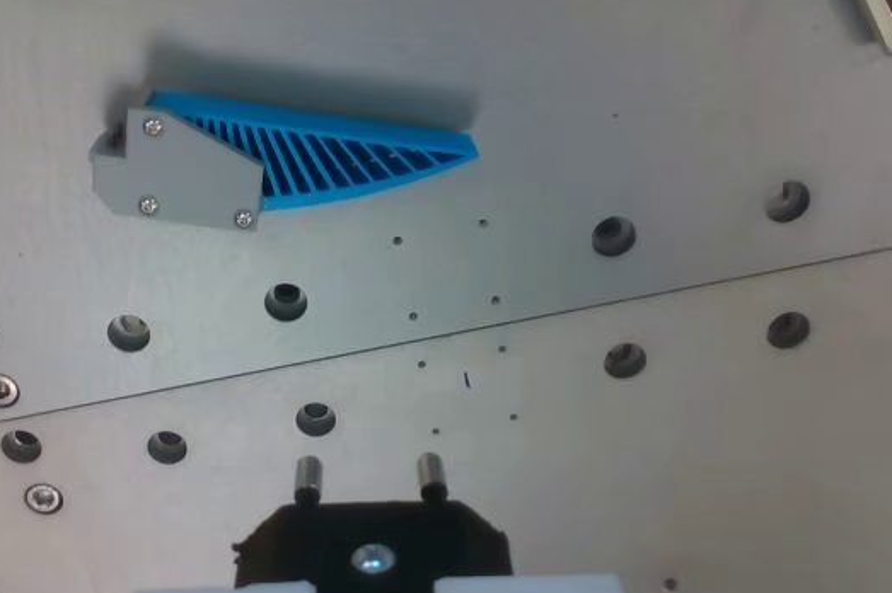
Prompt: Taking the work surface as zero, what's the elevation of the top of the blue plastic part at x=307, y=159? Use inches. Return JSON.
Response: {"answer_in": 1.4}

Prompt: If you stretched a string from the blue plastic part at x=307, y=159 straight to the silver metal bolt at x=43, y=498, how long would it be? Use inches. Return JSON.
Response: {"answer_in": 8.7}

